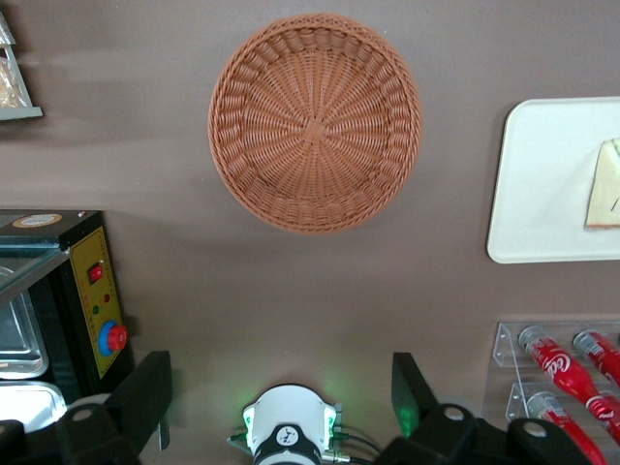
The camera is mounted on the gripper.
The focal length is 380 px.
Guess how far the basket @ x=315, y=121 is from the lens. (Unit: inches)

21.7 inches

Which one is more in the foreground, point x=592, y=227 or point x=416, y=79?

Point x=416, y=79

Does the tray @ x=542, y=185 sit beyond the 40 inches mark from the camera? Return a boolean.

False

